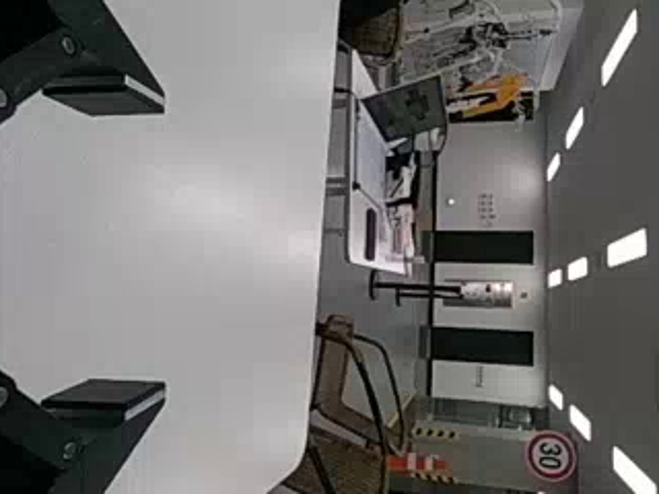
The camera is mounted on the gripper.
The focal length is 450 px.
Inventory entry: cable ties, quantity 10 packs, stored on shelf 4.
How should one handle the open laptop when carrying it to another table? Close it and support its base.
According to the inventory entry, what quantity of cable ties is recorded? 10 packs
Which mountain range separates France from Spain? The Pyrenees separate France from Spain.
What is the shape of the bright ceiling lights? Long and rectangular
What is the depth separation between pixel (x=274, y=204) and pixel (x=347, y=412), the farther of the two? 1.41 m.
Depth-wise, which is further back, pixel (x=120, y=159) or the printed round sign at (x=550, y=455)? The printed round sign at (x=550, y=455).
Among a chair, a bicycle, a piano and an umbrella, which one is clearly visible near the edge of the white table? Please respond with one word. Chair
